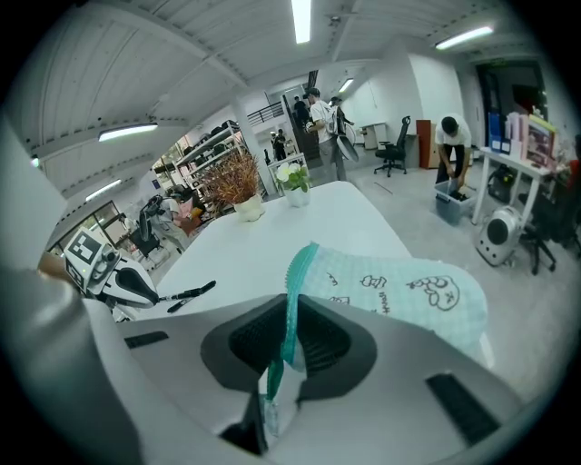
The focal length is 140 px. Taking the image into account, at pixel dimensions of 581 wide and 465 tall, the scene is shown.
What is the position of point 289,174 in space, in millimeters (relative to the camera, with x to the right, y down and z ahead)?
(-10, -160, 385)

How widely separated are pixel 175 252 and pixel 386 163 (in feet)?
16.660

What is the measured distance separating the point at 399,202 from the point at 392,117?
256.2 centimetres

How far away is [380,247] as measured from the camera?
0.220 m

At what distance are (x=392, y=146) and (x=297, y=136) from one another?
344.9 centimetres

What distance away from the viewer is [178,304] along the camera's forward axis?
24.1 centimetres

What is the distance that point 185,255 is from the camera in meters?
0.462

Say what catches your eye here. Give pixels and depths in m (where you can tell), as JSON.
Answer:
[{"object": "pen", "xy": [192, 291], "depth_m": 0.265}, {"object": "mint-patterned pencil pouch", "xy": [399, 291]}]

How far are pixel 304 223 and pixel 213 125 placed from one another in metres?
5.314

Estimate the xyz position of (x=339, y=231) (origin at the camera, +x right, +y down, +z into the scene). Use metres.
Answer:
(0.106, 0.004, 0.297)

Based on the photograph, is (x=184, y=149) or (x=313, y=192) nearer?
(x=313, y=192)

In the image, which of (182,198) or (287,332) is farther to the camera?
(182,198)

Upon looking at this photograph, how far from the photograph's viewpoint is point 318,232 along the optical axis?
320 millimetres

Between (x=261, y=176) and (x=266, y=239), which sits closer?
(x=266, y=239)

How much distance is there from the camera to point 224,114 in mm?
3306

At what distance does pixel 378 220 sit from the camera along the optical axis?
0.915ft

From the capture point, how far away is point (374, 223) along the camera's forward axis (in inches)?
10.82

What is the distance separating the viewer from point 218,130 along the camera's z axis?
2.458 meters
